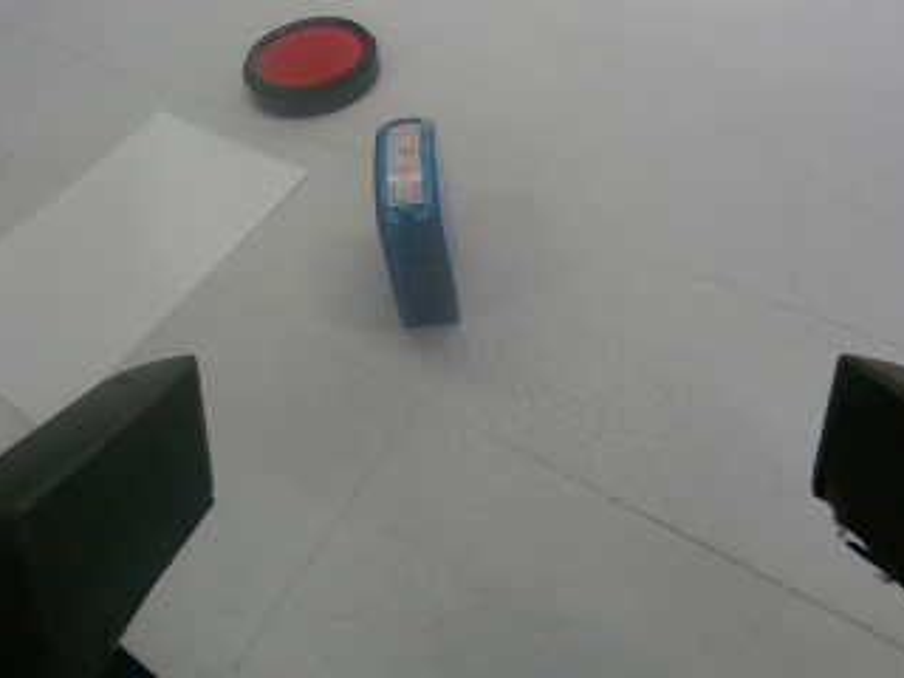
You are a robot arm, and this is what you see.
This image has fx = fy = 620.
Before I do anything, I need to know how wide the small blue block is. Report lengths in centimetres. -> ~1.9 centimeters
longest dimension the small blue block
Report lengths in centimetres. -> ~7.1 centimeters
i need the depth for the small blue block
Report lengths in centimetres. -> ~18.3 centimeters
